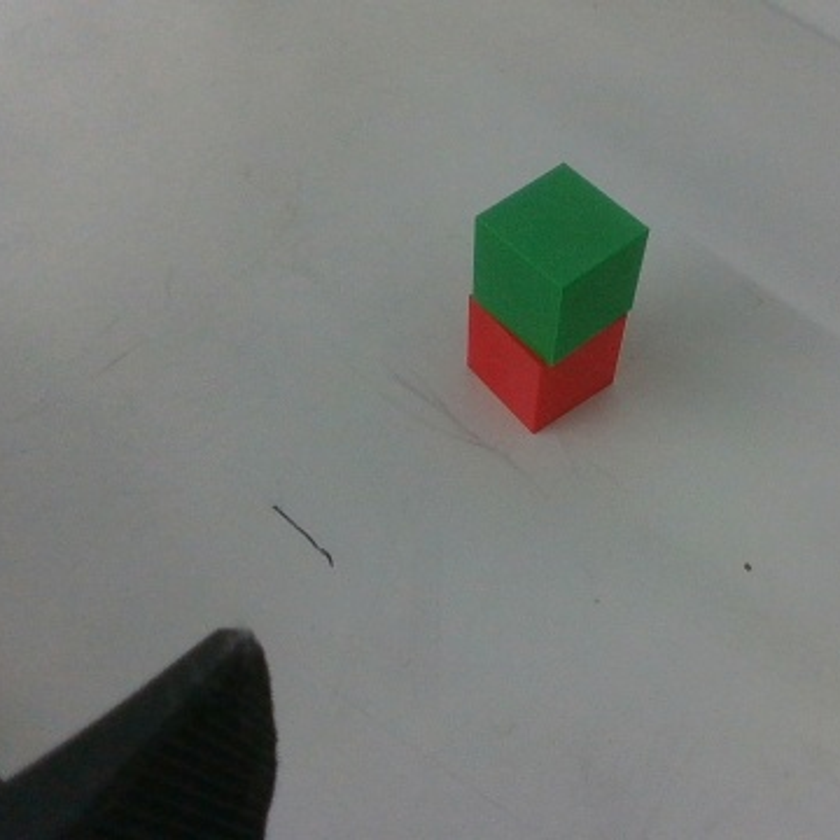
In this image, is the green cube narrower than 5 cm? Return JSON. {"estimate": false}
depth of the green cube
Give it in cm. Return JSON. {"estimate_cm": 40.9}
